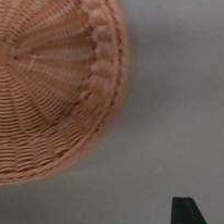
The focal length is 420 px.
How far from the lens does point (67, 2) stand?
0.463 m

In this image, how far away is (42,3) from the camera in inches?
18.17

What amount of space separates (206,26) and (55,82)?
189 millimetres

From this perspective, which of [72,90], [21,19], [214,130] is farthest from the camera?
[214,130]

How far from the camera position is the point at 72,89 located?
497 millimetres

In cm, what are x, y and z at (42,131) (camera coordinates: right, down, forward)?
(-8.4, 2.2, 51.3)

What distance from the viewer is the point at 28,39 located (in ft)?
1.557

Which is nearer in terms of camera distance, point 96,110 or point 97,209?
point 96,110

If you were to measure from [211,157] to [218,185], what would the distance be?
42 mm

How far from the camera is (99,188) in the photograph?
56.3cm

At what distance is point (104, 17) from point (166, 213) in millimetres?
283

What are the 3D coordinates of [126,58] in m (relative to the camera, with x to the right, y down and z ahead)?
(0.015, -0.058, 0.446)

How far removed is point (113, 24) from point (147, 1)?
73 mm

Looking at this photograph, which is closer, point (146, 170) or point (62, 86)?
point (62, 86)

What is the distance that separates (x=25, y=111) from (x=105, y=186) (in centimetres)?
14.7

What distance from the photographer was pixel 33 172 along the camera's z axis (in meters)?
0.488

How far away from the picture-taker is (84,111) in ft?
1.610

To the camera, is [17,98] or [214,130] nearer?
[17,98]

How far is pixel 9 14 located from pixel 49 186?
0.229 metres

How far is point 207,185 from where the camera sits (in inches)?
22.39

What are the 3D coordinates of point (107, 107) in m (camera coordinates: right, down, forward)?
(-0.006, -0.006, 0.463)

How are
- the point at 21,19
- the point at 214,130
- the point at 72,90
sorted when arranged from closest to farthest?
the point at 21,19
the point at 72,90
the point at 214,130

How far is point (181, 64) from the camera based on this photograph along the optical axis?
1.669ft
